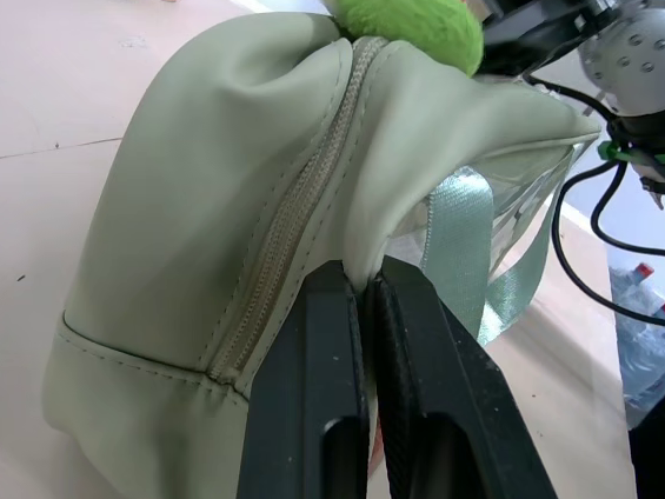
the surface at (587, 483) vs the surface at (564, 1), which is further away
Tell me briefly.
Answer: The surface at (587, 483).
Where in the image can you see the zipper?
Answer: (292, 218)
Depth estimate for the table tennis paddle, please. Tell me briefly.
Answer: The camera can't see the table tennis paddle from here.
